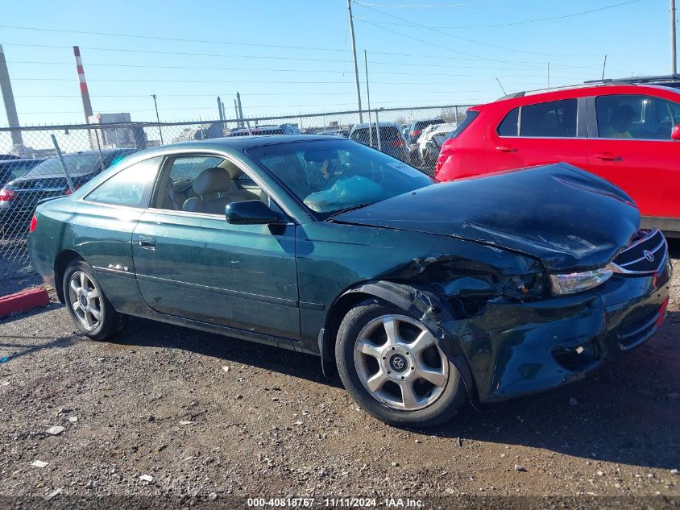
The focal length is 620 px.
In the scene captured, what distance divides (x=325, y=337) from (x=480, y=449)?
40.9 inches

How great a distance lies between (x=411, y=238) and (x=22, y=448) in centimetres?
253

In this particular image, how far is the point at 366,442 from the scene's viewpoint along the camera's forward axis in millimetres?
3244

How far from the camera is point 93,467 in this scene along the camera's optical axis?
129 inches

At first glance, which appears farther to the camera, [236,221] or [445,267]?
[236,221]

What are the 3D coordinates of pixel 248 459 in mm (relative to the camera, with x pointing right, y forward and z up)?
(-470, 3187, -1052)

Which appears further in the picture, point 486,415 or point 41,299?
point 41,299

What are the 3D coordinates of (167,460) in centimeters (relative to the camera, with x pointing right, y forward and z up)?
(-91, 326, -108)

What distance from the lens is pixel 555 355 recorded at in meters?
2.96

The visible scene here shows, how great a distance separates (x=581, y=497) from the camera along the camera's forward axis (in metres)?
2.61

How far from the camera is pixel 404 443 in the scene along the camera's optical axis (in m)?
3.21

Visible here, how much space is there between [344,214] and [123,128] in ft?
31.0

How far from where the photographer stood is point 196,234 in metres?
4.15

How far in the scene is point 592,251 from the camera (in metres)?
3.08

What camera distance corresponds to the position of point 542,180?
3.91 meters

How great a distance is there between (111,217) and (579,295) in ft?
11.4

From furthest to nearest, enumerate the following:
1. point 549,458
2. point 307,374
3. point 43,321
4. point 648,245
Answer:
point 43,321 > point 307,374 > point 648,245 > point 549,458

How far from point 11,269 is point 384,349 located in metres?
7.62

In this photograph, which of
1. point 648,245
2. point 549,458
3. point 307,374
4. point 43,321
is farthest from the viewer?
point 43,321

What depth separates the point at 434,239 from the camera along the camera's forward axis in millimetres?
3160

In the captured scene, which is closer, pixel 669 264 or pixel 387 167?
pixel 669 264

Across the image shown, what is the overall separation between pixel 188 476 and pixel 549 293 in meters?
1.98

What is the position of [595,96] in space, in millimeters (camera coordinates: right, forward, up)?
(2558, 6220, 1592)
